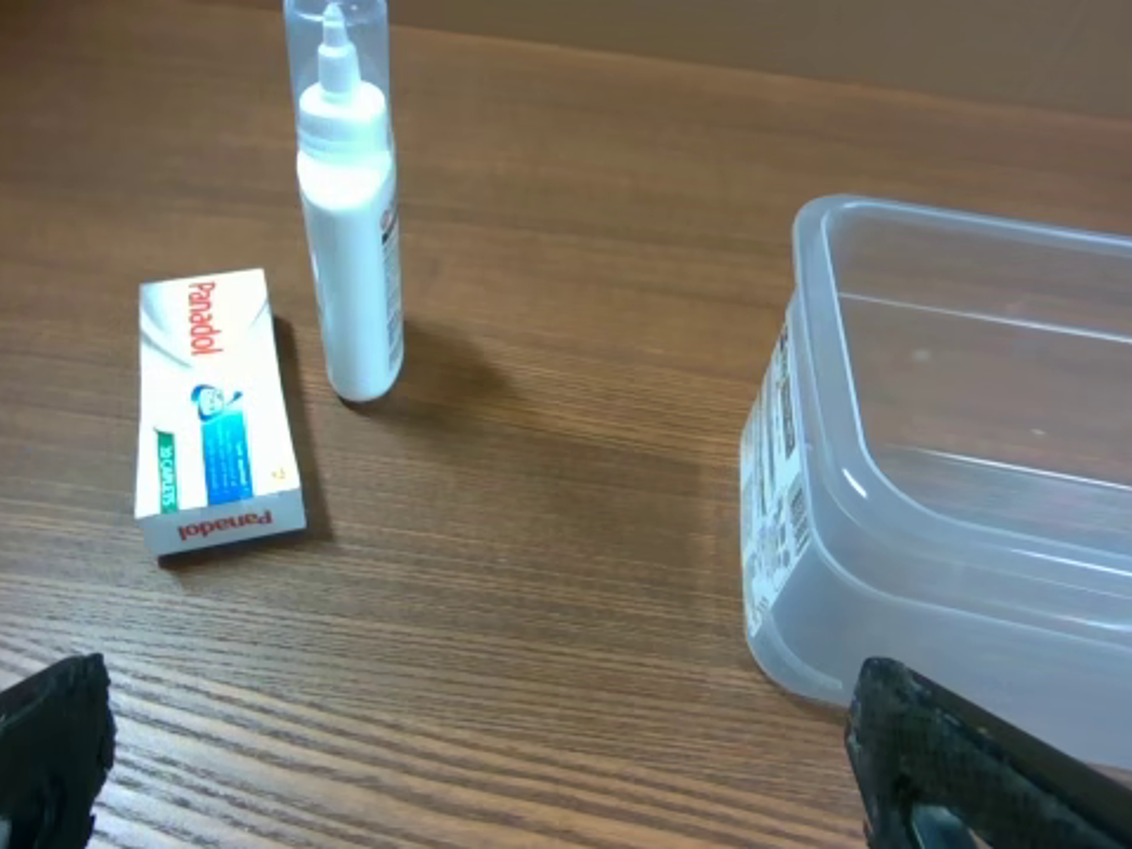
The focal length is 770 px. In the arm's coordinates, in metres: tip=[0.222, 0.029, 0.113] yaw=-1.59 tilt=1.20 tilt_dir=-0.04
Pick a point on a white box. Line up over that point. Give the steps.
White box: pixel (218, 475)
Spot straight below the gripper: below the image
Gap right in the image ≈ -0.079 m
Gap up in the image ≈ 0.114 m
Image right, in the arm's axes = (cos(yaw), sin(yaw)) = (cos(-1.59), sin(-1.59)) = (-0.019, -1.000)
Image up, in the arm's axes = (-sin(yaw), cos(yaw)) = (1.000, -0.019)
Move = gap right × image right + gap up × image up = -0.079 × (-0.019, -1.000) + 0.114 × (1.000, -0.019) = (0.116, 0.077) m
Target = tip + move = (0.222, 0.029) + (0.116, 0.077) = (0.338, 0.106) m
Length of the move = √(0.116² + 0.077²) = 0.139 m
Already lined up (within 0.02 m)? 0.139 ≥ 0.02, so no
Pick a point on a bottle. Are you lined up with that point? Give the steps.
Bottle: pixel (338, 67)
Spot straight below the gripper: below the image
Gap right in the image ≈ -0.043 m
Gap up in the image ≈ 0.184 m
Image right, in the arm's axes = (cos(yaw), sin(yaw)) = (cos(-1.59), sin(-1.59)) = (-0.019, -1.000)
Image up, in the arm's axes = (-sin(yaw), cos(yaw)) = (1.000, -0.019)
Move = gap right × image right + gap up × image up = -0.043 × (-0.019, -1.000) + 0.184 × (1.000, -0.019) = (0.185, 0.040) m
Target = tip + move = (0.222, 0.029) + (0.185, 0.040) = (0.407, 0.069) m
Length of the move = √(0.185² + 0.040²) = 0.189 m
Lined up (within 0.02 m)? 0.189 ≥ 0.02, so no
